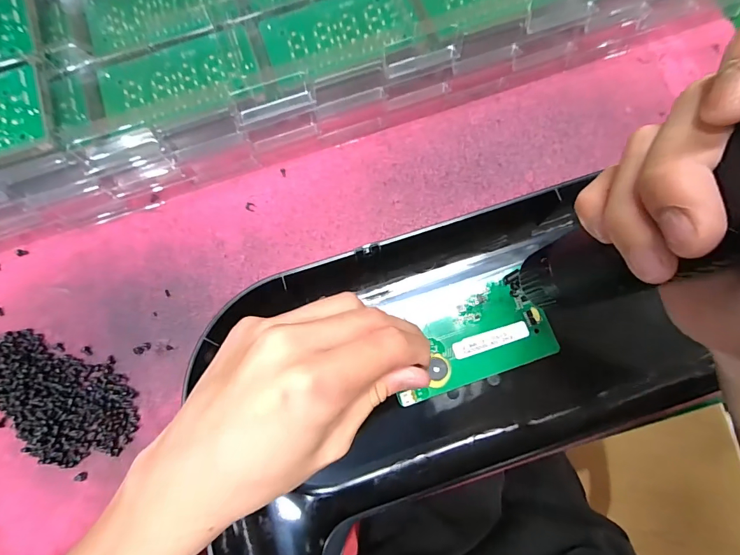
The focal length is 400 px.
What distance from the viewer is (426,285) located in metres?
0.267

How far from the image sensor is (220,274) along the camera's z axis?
278 mm

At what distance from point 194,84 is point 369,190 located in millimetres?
139

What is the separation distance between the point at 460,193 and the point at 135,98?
23.4 centimetres

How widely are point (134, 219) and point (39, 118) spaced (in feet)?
0.259

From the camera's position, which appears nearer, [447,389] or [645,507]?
[447,389]

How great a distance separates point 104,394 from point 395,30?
0.312 metres

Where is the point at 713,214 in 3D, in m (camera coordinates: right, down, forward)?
(0.091, -0.017, 0.106)

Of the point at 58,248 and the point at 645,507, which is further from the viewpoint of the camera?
the point at 645,507

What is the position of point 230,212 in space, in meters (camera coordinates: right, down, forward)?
(-0.101, -0.047, 0.289)

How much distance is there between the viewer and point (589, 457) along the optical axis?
603 mm

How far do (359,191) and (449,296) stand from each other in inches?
3.93

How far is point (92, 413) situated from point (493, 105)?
353mm

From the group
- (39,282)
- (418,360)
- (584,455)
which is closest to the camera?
(418,360)

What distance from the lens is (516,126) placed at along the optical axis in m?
0.301

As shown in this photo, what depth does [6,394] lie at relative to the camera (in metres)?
0.256

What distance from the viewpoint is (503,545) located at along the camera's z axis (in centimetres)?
38.5

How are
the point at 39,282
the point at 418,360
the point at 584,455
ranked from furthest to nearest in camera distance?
the point at 584,455 > the point at 39,282 > the point at 418,360

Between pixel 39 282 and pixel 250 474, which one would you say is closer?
pixel 250 474

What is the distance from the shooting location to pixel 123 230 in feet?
0.945

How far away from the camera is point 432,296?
0.265 meters

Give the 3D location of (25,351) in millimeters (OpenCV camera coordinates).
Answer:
(-228, 49, 263)

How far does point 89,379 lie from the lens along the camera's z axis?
0.850 feet
